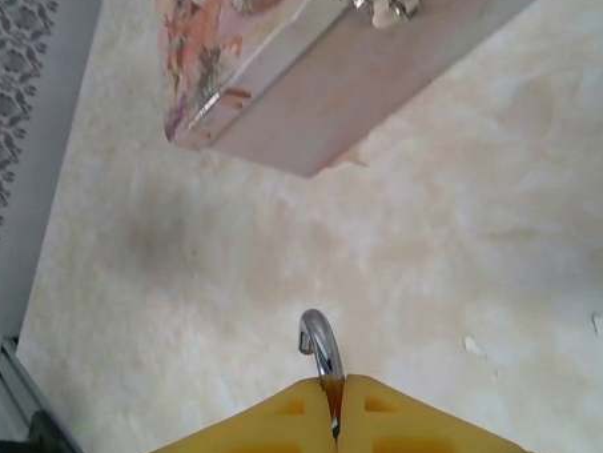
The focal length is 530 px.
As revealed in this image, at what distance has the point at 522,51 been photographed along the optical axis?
0.692ft

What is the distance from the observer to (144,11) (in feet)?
1.827

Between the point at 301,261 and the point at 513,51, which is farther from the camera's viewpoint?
the point at 301,261

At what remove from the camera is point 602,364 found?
0.556ft

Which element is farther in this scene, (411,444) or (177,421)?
(177,421)

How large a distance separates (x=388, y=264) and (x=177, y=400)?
7.95 inches

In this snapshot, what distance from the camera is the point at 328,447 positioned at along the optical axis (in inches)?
2.70

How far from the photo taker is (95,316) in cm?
50.6

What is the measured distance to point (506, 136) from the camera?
0.210m

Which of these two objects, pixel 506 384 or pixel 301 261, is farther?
pixel 301 261

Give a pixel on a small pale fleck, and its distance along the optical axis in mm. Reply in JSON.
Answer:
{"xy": [473, 345], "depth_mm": 207}

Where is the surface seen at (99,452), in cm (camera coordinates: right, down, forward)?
(-16.7, 18.7, 44.6)

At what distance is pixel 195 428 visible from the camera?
1.131 ft

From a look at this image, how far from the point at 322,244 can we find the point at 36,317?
1.611 ft

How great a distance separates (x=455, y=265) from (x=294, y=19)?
4.66 inches

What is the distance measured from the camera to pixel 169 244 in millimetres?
416

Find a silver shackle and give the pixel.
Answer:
(321, 344)

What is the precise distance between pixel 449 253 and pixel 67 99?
67.6 centimetres

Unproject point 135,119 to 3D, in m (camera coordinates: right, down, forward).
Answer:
(-0.163, -0.106, 0.520)
